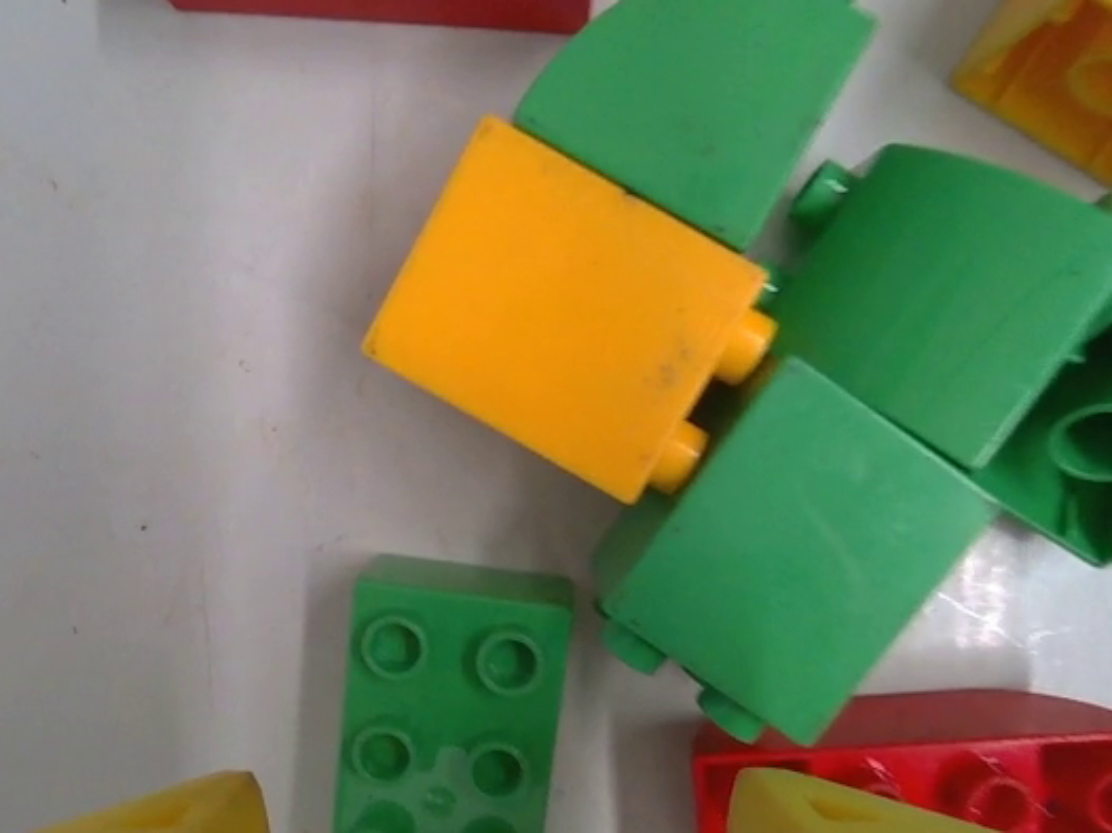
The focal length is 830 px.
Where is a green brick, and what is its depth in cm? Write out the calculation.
Location: (800, 561)
Edge pixels: (687, 667), (885, 421)
Span in pixels = sqrt((885 - 687)**2 + (667 - 421)**2) = 316 px
Physical span ~ 3.7 cm
Depth = focal length * physical span / span in pixels = 830 * 3.7 / 316 = 9.7 cm
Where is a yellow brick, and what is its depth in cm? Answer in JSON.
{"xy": [1075, 85], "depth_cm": 10.3}
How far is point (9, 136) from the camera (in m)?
0.131
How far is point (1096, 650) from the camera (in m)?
0.130
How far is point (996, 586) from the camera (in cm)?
13.0
